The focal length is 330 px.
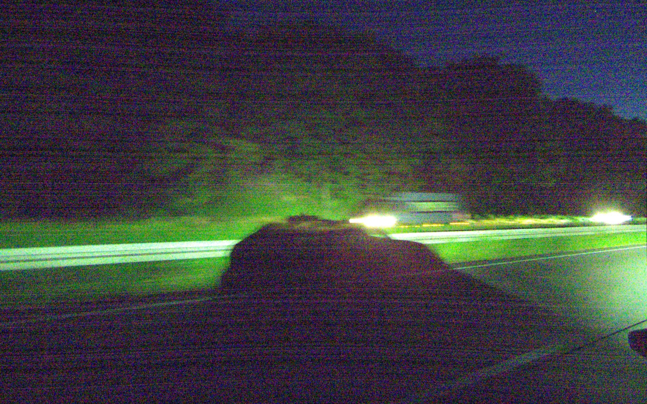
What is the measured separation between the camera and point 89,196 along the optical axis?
23041 millimetres

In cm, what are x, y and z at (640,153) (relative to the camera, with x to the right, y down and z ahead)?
(4428, -689, 4668)

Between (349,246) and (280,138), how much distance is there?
22563 millimetres

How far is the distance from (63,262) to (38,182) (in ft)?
77.8

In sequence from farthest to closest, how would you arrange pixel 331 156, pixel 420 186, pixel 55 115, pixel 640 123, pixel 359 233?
pixel 640 123
pixel 420 186
pixel 331 156
pixel 55 115
pixel 359 233

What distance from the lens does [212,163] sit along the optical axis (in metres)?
24.6

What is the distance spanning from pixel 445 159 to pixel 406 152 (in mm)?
4360

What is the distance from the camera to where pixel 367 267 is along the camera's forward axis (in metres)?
7.60

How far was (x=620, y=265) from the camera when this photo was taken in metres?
8.70

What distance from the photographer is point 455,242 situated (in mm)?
9586

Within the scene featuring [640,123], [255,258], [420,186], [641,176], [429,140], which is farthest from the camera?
[640,123]

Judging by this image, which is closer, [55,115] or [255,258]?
[255,258]

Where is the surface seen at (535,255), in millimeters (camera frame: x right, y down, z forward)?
(6476, 1518, 10263)

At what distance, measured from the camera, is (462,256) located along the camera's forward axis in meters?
9.31

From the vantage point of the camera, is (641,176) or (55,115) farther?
(641,176)

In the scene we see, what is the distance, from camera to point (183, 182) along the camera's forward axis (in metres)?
25.7

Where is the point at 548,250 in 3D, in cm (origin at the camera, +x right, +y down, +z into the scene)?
(745, 148, 1113)

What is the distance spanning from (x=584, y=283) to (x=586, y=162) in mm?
56183

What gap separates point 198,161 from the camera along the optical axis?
25317mm

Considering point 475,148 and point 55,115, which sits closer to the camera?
point 55,115

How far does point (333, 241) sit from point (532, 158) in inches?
1597

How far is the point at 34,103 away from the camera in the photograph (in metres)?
16.5

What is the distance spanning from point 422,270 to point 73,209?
948 inches
